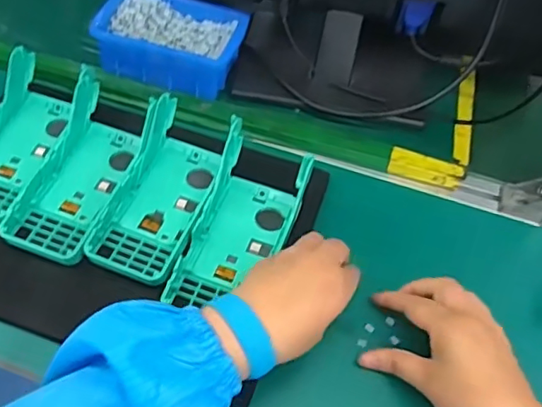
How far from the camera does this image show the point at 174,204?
1.625 ft

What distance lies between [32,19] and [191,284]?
399 mm

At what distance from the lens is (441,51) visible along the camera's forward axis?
0.586 metres

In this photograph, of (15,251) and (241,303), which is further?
(15,251)

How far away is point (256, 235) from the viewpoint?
48.5 centimetres

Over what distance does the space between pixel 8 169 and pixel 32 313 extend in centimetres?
14.3

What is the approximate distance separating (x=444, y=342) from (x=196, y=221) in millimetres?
220

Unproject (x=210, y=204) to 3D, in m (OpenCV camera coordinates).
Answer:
(-0.055, 0.002, 0.483)

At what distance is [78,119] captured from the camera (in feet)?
1.687

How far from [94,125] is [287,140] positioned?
0.192m

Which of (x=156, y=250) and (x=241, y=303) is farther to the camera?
(x=156, y=250)

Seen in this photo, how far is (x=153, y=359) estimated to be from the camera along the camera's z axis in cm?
31.3

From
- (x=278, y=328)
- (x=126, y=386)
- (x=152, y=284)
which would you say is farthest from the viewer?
(x=152, y=284)

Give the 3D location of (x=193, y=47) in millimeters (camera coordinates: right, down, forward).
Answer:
(-83, -162, 583)

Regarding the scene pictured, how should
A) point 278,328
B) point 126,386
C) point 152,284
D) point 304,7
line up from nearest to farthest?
point 126,386 < point 278,328 < point 152,284 < point 304,7

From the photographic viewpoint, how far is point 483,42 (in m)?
0.552

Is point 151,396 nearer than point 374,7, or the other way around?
point 151,396

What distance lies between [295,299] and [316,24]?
0.327 m

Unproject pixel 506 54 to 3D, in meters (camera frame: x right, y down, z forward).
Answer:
(0.241, -0.152, 0.593)

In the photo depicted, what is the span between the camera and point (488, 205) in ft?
1.845

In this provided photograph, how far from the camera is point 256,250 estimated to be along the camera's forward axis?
476 millimetres

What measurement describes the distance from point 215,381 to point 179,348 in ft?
0.096

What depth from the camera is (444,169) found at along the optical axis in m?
0.554
